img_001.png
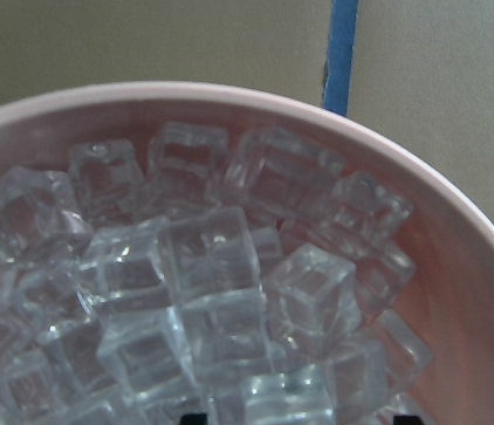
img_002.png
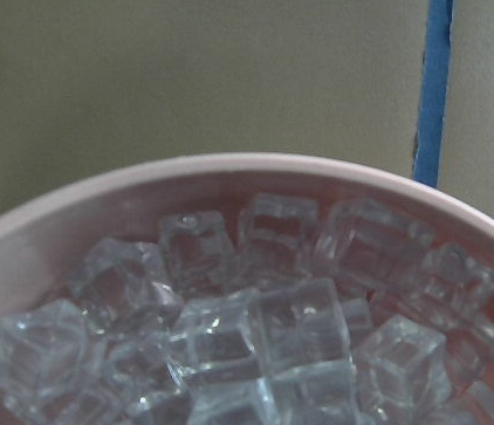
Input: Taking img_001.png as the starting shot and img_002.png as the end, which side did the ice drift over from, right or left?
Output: Left.
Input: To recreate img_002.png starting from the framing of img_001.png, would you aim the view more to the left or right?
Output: Left.
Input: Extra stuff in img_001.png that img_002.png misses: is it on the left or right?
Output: Right.
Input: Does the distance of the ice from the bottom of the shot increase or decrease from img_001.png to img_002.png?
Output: Decrease.
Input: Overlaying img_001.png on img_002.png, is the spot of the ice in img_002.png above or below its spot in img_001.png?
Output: Below.
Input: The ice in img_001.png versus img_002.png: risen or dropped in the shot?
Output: Risen.
